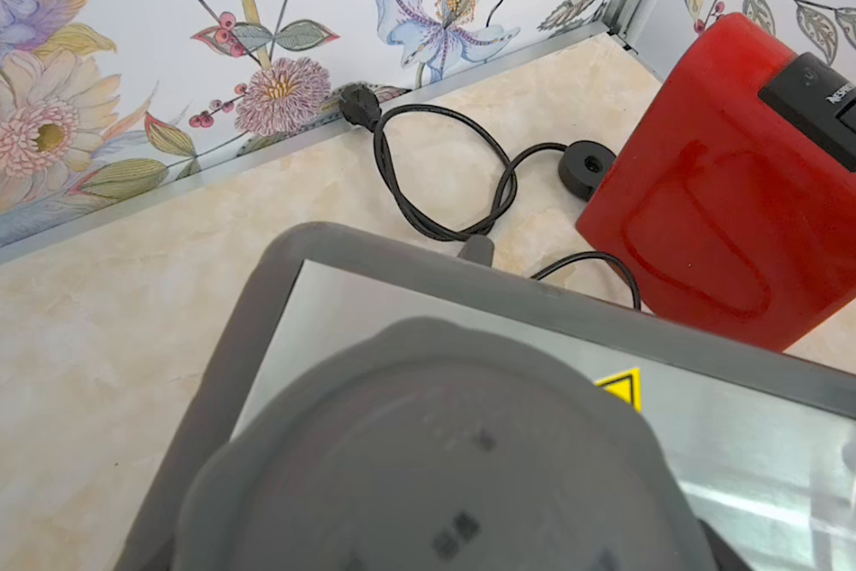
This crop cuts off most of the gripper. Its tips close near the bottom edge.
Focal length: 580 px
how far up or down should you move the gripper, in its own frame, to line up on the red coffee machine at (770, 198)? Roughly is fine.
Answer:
down by 7 cm
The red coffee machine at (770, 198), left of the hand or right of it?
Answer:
right
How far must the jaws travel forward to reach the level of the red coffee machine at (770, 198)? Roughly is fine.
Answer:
approx. 29 cm
